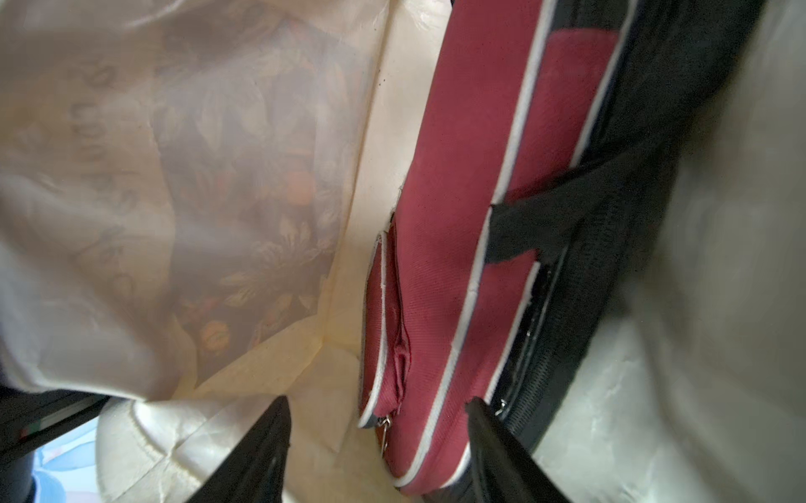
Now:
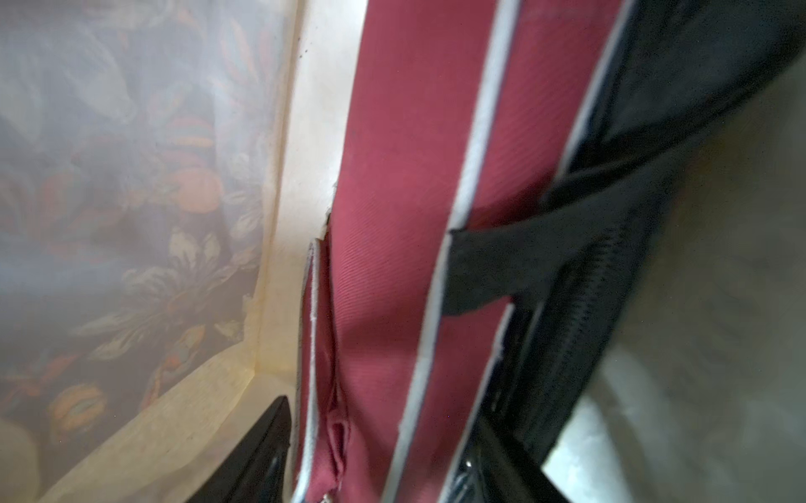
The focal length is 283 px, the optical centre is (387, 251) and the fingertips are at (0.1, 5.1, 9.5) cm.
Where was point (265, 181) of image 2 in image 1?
[345, 183]
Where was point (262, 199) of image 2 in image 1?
[342, 198]
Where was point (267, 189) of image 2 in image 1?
[346, 189]
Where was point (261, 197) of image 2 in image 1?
[341, 196]
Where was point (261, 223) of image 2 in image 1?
[339, 216]
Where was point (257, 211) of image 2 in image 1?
[337, 207]
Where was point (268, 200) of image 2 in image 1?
[345, 199]
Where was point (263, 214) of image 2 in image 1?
[341, 209]
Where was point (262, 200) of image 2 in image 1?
[341, 199]
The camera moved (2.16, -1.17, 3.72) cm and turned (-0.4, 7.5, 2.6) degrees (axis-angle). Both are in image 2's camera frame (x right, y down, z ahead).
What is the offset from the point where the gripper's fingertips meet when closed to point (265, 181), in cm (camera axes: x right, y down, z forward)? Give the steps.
In image 1: (345, 183)
Lens distortion: small
With the camera's turn undone = (345, 183) rotated by (0.4, -7.5, -2.6) degrees = (303, 182)
Parallax in x = 303 - 265 = 38 px
Pixels from centre = 303 - 387 = -84 px
Depth = (focal length * move right - pixels from centre * move ahead) / parallax = (283 * 2.16 - (-84) * 3.72) / 38 = (611.28 - (-312.48)) / 38 = 923.76 / 38 = 24.3 cm
Right of the camera: about -10.5 cm
Down from the camera: about -5.6 cm
Offset = (right, down, depth) - fingertips = (-10.5, -5.6, 24.3) - (0.1, 5.1, 9.5) = (-10.6, -10.7, 14.8) cm
Between the fingers? no
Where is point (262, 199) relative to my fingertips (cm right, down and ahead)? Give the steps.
In image 1: (342, 198)
Lens distortion: small
With the camera's turn undone = (342, 198) rotated by (0.4, -7.5, -2.6) degrees = (300, 197)
Parallax in x = 300 - 262 = 38 px
Pixels from centre = 300 - 387 = -87 px
Depth = (focal length * move right - pixels from centre * move ahead) / parallax = (283 * 2.16 - (-87) * 3.72) / 38 = (611.28 - (-323.64)) / 38 = 934.92 / 38 = 24.6 cm
Right of the camera: about -10.8 cm
Down from the camera: about -4.2 cm
Offset = (right, down, depth) - fingertips = (-10.8, -4.2, 24.6) - (0.1, 5.1, 9.5) = (-10.9, -9.3, 15.1) cm
Between the fingers? no
